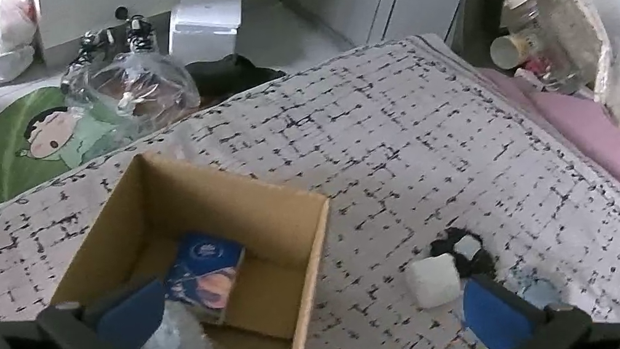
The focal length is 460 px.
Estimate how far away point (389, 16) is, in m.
1.327
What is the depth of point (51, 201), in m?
0.365
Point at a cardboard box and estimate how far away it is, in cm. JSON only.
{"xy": [165, 199], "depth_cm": 34.2}
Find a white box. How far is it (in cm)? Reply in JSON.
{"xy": [205, 24], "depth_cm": 121.0}
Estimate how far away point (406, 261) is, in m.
0.402
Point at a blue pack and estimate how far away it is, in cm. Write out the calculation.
Position in the image: (202, 274)
Opposite edges: (171, 265), (234, 284)
Apparent size = √((234 − 171)² + (284 − 265)²) = 66 px
Actual size ≈ 4.9 cm
Distance from the camera = focal length × actual size ÷ apparent size = 460 × 4.9 ÷ 66 = 34.2 cm
